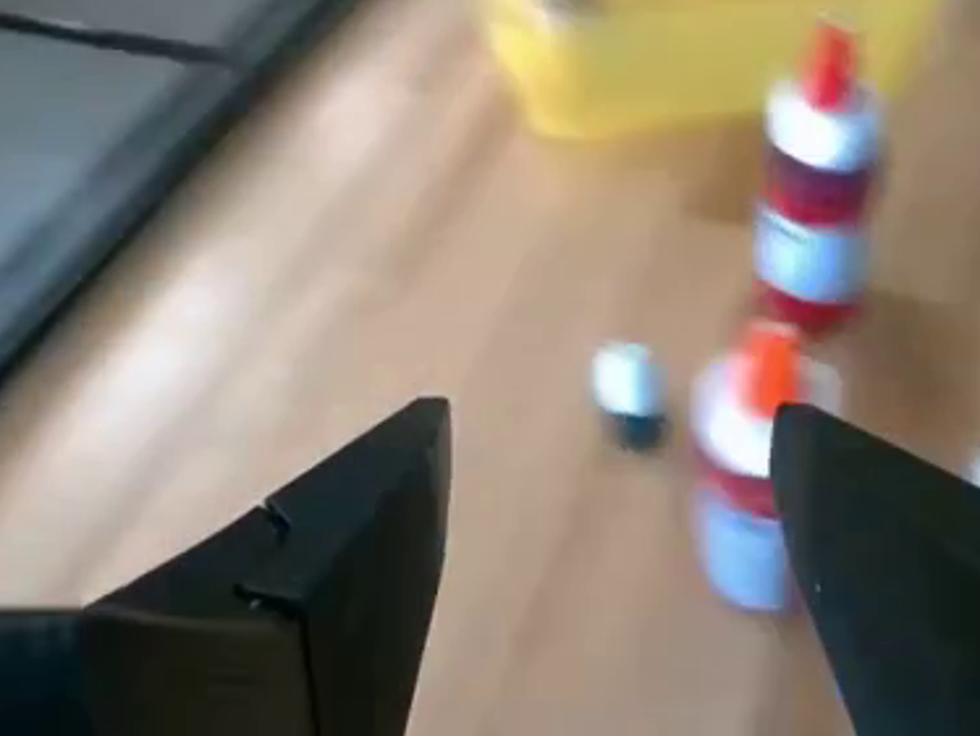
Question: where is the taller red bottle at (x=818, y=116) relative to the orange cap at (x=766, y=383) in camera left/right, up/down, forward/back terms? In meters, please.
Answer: Right by 0.031 metres; up by 0.071 metres; forward by 0.062 metres.

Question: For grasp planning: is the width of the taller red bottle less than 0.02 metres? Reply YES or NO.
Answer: NO.

